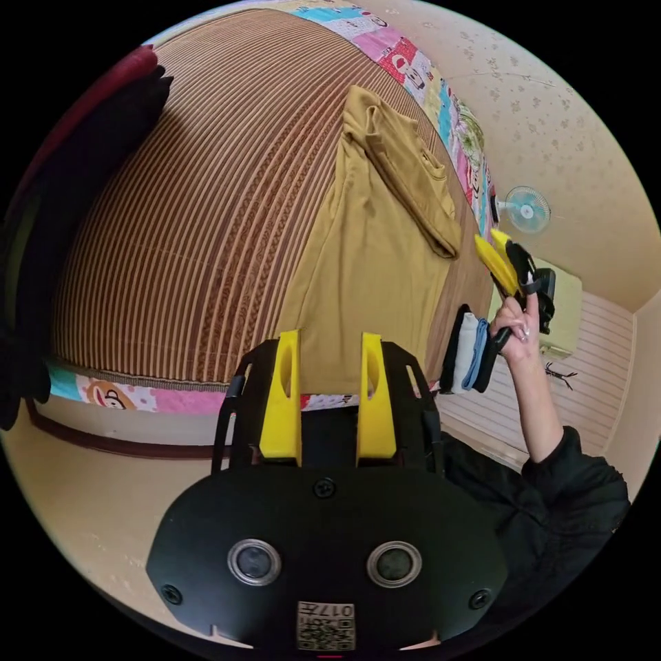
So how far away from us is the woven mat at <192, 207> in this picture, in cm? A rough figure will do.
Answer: 16 cm
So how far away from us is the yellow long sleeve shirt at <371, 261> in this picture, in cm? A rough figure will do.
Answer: 33 cm
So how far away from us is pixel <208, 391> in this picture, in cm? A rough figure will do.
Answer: 24 cm
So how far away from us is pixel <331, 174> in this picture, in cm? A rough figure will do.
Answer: 25 cm
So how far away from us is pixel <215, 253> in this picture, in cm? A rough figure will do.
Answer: 20 cm
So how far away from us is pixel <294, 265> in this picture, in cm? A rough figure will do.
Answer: 26 cm
